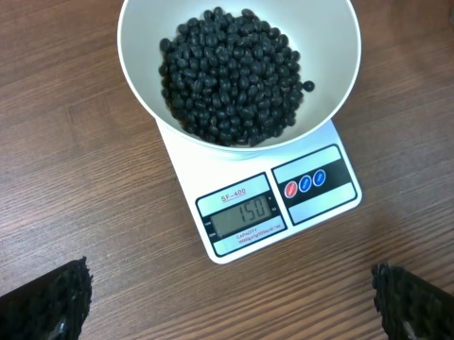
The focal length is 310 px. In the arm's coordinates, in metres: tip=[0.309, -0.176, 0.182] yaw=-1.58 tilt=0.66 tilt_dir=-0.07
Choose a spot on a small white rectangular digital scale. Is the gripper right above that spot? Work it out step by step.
Small white rectangular digital scale: at (263, 194)
Where the gripper would land: (229, 250)
Error right in the image ~ 0.029 m
Error up in the image ~ 0.049 m
Image right, in the arm's axes = (cos(yaw), sin(yaw)) = (cos(-1.58), sin(-1.58)) = (-0.009, -1.000)
Image up, in the arm's axes = (-sin(yaw), cos(yaw)) = (1.000, -0.009)
Move = error right * image right + error up * image up = 0.029 * (-0.009, -1.000) + 0.049 * (1.000, -0.009) = (0.049, -0.029) m
New position = tip + move = (0.309, -0.176) + (0.049, -0.029) = (0.358, -0.205) m
Length of the move = sqrt(0.049**2 + (-0.029)**2) = 0.057 m
Lined up (within 0.02 m)? 0.057 >= 0.02, so no
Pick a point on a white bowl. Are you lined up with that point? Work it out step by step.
White bowl: at (318, 24)
Where the gripper would land: (229, 250)
Error right in the image ~ 0.068 m
Error up in the image ~ 0.184 m
Image right, in the arm's axes = (cos(yaw), sin(yaw)) = (cos(-1.58), sin(-1.58)) = (-0.009, -1.000)
Image up, in the arm's axes = (-sin(yaw), cos(yaw)) = (1.000, -0.009)
Move = error right * image right + error up * image up = 0.068 * (-0.009, -1.000) + 0.184 * (1.000, -0.009) = (0.183, -0.070) m
New position = tip + move = (0.309, -0.176) + (0.183, -0.070) = (0.492, -0.246) m
Length of the move = sqrt(0.183**2 + (-0.070)**2) = 0.196 m
Lined up (within 0.02 m)? 0.196 >= 0.02, so no
